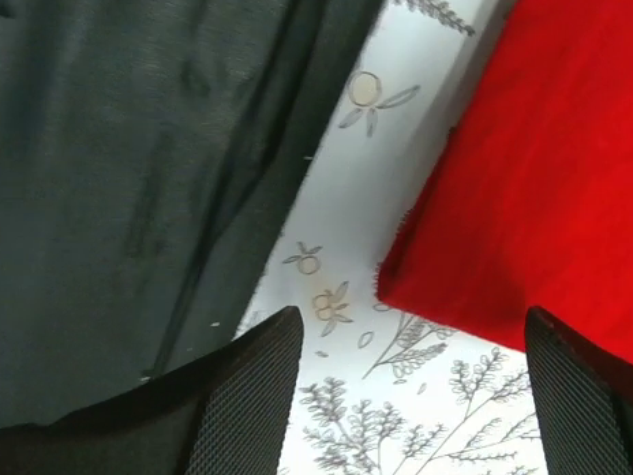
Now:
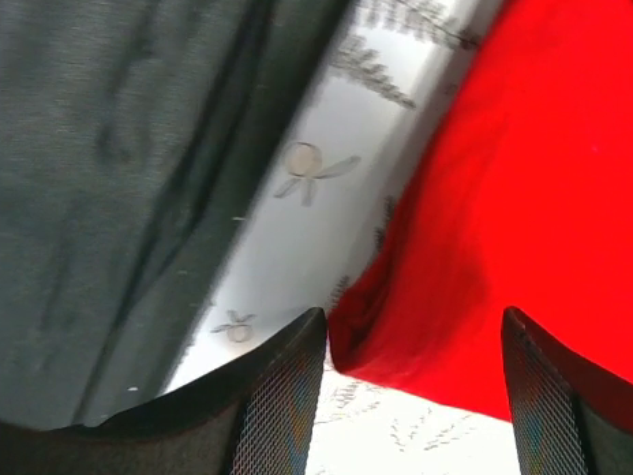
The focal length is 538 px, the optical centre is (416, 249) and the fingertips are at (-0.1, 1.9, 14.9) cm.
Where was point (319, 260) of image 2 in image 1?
[381, 191]
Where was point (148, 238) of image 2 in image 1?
[224, 169]
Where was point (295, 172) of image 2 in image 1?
[358, 102]
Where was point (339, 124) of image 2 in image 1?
[399, 54]
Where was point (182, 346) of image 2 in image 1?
[257, 278]
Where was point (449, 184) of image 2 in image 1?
[497, 122]
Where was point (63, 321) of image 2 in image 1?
[154, 250]
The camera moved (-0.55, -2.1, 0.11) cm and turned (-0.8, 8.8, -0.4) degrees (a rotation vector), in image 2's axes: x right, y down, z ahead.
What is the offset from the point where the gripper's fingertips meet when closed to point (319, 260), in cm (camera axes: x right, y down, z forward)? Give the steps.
Same point in image 1: (381, 191)
Lens distortion: small
With the camera's turn undone = (381, 191) rotated by (0.8, -8.8, 0.4) degrees = (297, 181)
Shift in y = 181 - 260 = -79 px
Pixels from centre = 181 - 249 = -68 px
Depth = (focal length · move down - pixels from centre · move ahead) / shift = (538 · (-2.1) - (-68) · 0.11) / (-79) = (-1129.8 - (-7.48)) / (-79) = -1122.32 / (-79) = 14.2 cm
Right of the camera = (x - centre x) · depth / focal length = (319 - 416) · 14.2 / 538 = -2.6 cm
Down from the camera = (y - centre y) · depth / focal length = (260 - 249) · 14.2 / 538 = 0.3 cm
Offset = (right, down, depth) - fingertips = (-2.6, 0.3, 14.2) - (-0.1, 1.9, 14.9) = (-2.5, -1.6, -0.7) cm
If I closed now, would that point be between the fingertips? maybe
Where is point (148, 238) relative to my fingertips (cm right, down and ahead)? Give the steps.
Same point in image 1: (224, 169)
Lens distortion: small
With the camera's turn undone = (224, 169) rotated by (0.8, -8.8, 0.4) degrees = (125, 154)
Shift in y = 154 - 238 = -84 px
Pixels from centre = 154 - 249 = -95 px
Depth = (focal length · move down - pixels from centre · move ahead) / shift = (538 · (-2.1) - (-95) · 0.11) / (-84) = (-1129.8 - (-10.45)) / (-84) = -1119.35 / (-84) = 13.3 cm
Right of the camera = (x - centre x) · depth / focal length = (148 - 416) · 13.3 / 538 = -6.6 cm
Down from the camera = (y - centre y) · depth / focal length = (238 - 249) · 13.3 / 538 = -0.3 cm
Offset = (right, down, depth) - fingertips = (-6.6, -0.3, 13.3) - (-0.1, 1.9, 14.9) = (-6.5, -2.2, -1.6) cm
If I closed now, would that point be between the fingertips? no
